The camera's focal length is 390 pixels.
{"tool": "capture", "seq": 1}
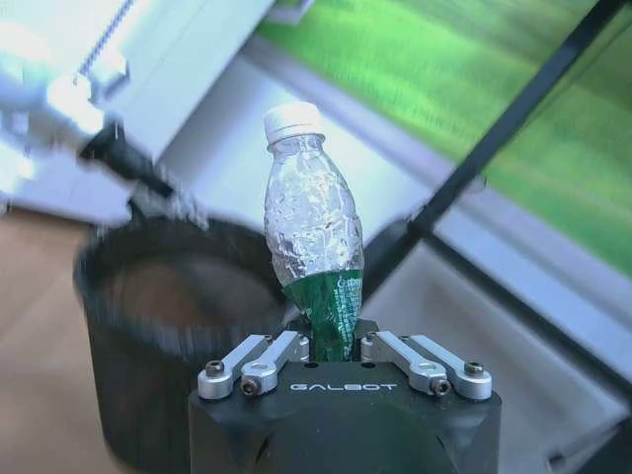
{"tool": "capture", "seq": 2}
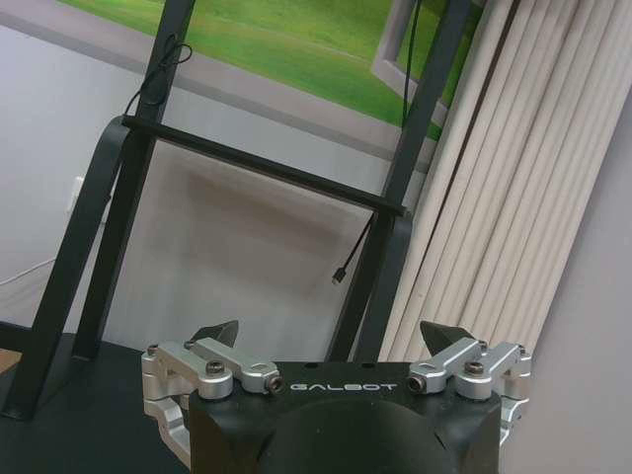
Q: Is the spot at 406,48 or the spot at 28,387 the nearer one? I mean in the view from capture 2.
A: The spot at 28,387.
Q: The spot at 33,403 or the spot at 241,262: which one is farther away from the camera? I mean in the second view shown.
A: The spot at 241,262.
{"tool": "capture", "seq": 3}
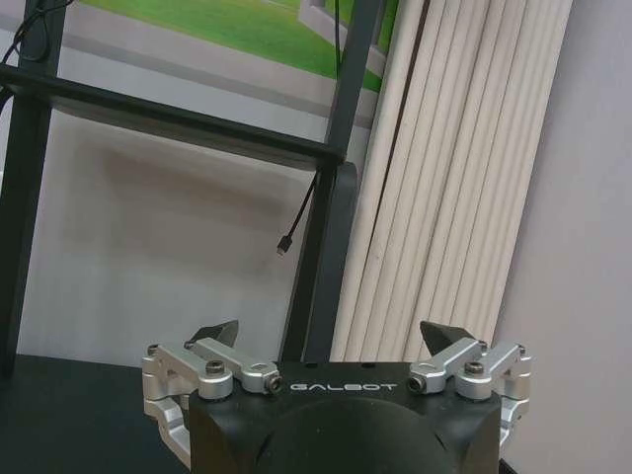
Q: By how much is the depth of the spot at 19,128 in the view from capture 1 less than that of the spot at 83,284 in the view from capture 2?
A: 19.1 in.
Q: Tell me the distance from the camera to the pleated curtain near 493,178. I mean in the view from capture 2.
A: 32.6 in.
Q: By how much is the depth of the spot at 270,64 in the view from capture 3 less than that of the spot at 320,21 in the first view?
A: 14.7 in.
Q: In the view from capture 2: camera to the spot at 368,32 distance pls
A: 34.8 in.
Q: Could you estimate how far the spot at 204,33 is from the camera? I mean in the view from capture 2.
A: 33.0 in.
